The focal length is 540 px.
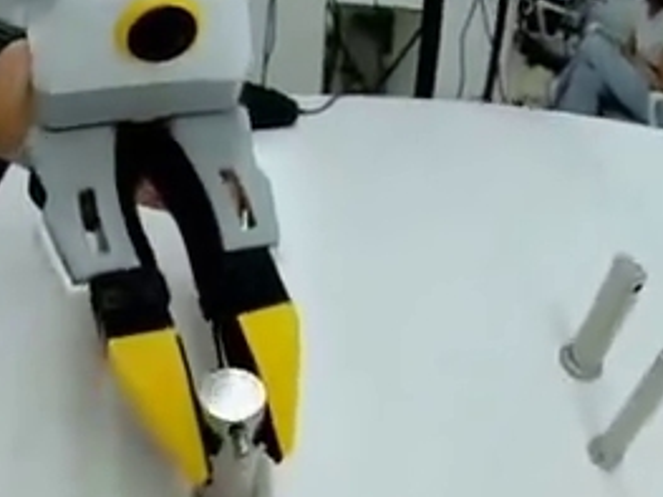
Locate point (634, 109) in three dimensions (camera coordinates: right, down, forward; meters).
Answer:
(1.184, -0.540, 1.763)

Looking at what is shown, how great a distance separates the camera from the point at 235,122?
0.198 metres

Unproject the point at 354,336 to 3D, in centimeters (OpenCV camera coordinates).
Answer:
(1.2, 4.3, 26.0)

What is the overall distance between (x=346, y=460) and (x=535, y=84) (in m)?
3.035

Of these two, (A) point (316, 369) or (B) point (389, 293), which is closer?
(A) point (316, 369)

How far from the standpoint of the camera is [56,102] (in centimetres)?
15.3

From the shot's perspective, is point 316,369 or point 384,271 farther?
point 384,271

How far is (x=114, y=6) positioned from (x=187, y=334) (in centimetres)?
16.1

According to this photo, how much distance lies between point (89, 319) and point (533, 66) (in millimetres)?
3015

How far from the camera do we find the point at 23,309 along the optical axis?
0.809 ft

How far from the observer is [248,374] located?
149mm

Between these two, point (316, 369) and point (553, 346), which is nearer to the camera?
point (316, 369)

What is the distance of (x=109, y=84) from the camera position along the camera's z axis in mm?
157

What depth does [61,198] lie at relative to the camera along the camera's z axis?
156 millimetres

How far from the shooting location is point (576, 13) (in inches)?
94.81

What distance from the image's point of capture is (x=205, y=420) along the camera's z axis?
14.2 cm
